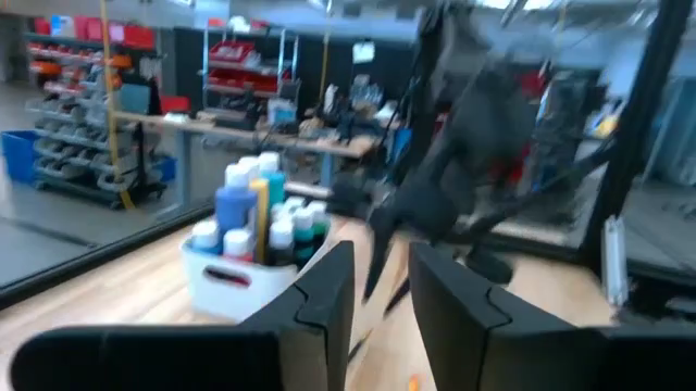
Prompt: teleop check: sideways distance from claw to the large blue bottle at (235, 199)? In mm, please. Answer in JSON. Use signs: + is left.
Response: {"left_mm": 145}

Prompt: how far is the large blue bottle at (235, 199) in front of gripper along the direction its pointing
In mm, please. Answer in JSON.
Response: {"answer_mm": 286}

